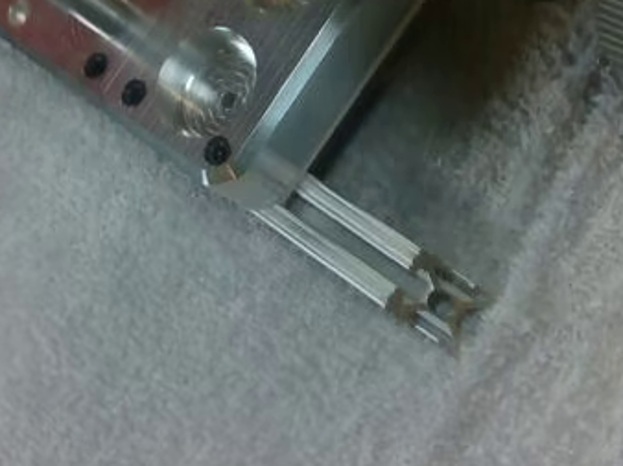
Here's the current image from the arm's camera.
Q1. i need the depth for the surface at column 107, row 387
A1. 0.455 meters

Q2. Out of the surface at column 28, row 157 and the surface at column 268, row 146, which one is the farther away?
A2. the surface at column 28, row 157

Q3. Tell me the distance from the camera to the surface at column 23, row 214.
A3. 0.499 meters

